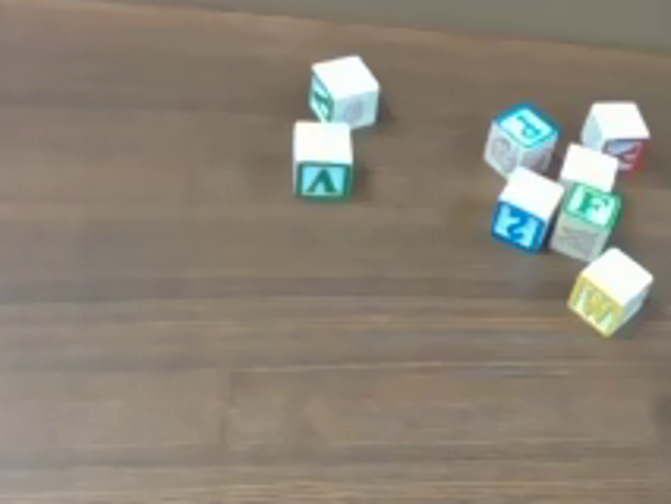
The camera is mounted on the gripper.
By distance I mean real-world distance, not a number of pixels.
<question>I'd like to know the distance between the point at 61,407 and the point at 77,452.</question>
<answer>2.5 centimetres</answer>
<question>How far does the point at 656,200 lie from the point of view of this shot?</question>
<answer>61.9 centimetres</answer>
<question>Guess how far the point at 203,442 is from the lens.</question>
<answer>48.8 centimetres</answer>
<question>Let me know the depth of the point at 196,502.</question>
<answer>46.8 centimetres</answer>
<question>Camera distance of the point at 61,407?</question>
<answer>49.7 centimetres</answer>
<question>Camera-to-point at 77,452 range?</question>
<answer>48.2 centimetres</answer>
